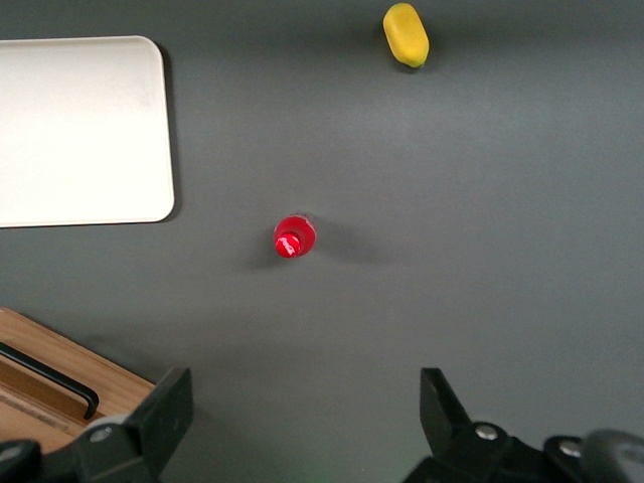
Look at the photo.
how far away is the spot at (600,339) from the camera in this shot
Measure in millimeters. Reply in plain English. It's about 633 millimeters away.
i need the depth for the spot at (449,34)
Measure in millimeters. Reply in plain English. 571 millimeters, roughly.
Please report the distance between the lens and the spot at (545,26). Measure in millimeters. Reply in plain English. It's 572 millimeters away.
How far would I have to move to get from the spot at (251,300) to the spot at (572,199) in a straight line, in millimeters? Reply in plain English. Close to 530 millimeters.
